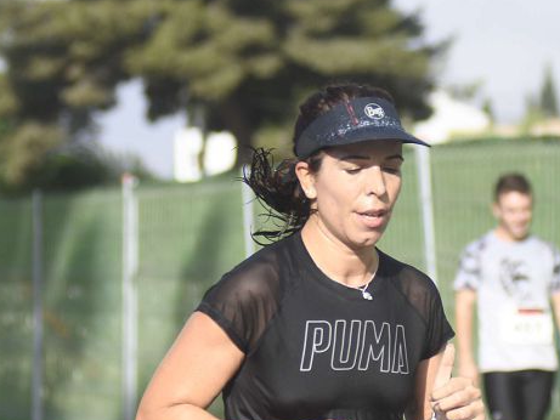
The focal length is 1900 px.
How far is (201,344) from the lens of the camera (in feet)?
14.2

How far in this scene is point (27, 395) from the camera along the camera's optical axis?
17328 mm

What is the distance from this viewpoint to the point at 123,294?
15.6 m

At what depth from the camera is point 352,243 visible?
4.44 meters

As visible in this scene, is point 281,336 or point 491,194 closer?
point 281,336

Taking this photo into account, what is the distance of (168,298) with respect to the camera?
14.9 meters

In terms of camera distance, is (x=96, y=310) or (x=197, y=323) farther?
(x=96, y=310)

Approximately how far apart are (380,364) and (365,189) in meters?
0.41

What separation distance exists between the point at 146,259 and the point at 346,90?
35.8 feet

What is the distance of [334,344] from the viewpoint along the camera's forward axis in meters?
4.38

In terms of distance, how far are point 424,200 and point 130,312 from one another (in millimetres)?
3816

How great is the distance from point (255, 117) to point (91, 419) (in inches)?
1003

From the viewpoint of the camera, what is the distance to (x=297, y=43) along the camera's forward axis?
38.7m

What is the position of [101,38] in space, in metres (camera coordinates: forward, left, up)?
(39.14, 3.67, 3.53)

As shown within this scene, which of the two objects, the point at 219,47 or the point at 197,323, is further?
the point at 219,47

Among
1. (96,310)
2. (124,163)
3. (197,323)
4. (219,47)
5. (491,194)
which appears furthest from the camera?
(124,163)

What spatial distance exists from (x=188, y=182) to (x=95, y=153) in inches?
1924

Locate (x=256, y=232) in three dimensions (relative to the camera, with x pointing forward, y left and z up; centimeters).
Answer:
(484, 6, -6)

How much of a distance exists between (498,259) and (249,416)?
608 cm

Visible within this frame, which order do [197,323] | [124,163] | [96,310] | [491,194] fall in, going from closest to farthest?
[197,323], [491,194], [96,310], [124,163]

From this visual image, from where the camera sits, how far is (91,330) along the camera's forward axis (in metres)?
16.2

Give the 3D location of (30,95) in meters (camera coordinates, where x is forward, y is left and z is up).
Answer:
(42.34, 5.54, 2.55)

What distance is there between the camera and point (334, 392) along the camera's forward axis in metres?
4.38
